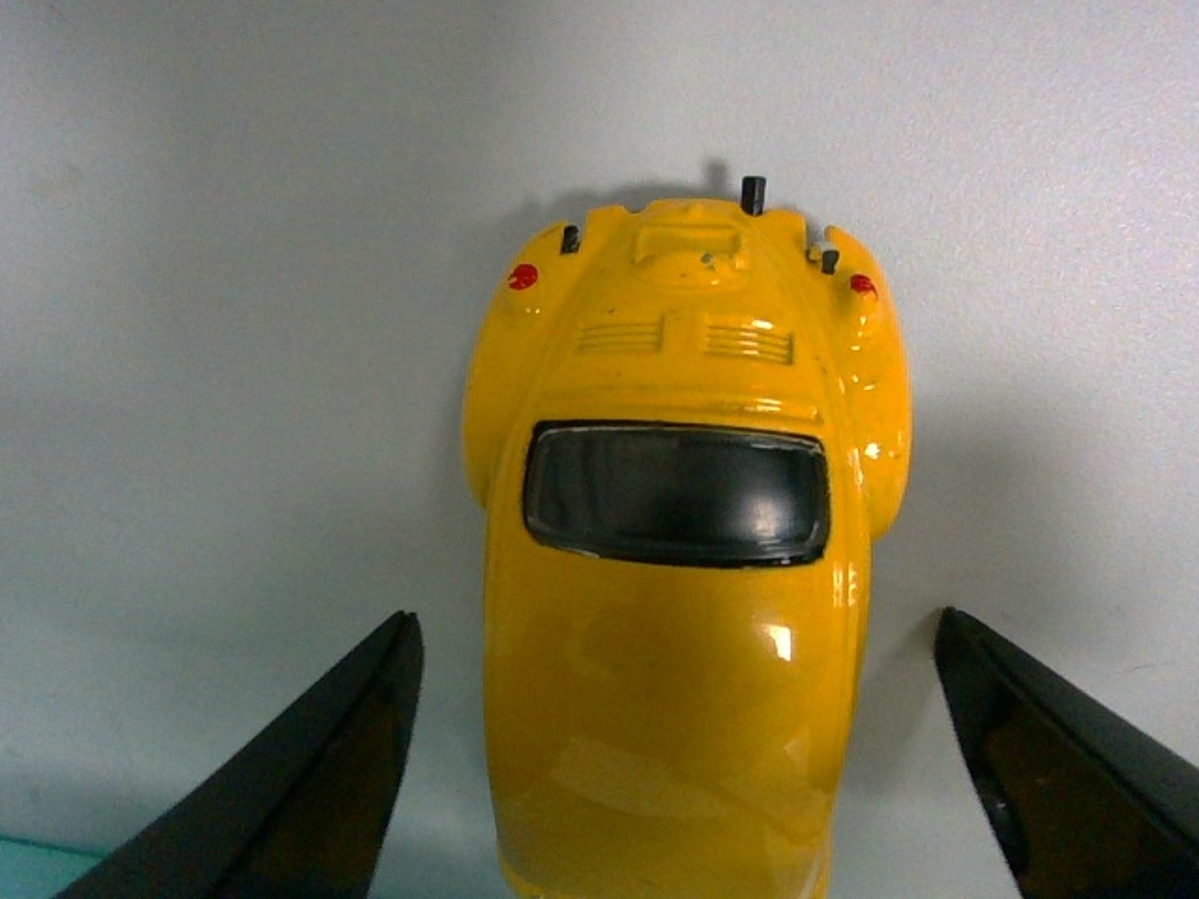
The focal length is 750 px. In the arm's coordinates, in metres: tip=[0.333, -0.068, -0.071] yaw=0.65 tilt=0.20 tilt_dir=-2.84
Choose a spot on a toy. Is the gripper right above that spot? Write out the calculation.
Toy: at (679, 375)
Going straight down, the gripper lands at: (664, 617)
Offset right in the picture ~ 0.001 m
Offset up in the picture ~ 0.041 m
Picture right, in the arm's axes = (cos(yaw), sin(yaw)) = (cos(0.65), sin(0.65)) = (0.796, 0.605)
Picture up, in the arm's axes = (-sin(yaw), cos(yaw)) = (-0.605, 0.796)
Move = offset right * picture right + offset up * picture up = 0.001 * (0.796, 0.605) + 0.041 * (-0.605, 0.796) = (-0.024, 0.033) m
New position = tip + move = (0.333, -0.068) + (-0.024, 0.033) = (0.309, -0.035) m
Length of the move = sqrt((-0.024)**2 + 0.033**2) = 0.041 m
Lined up (within 0.02 m)? 0.041 >= 0.02, so no
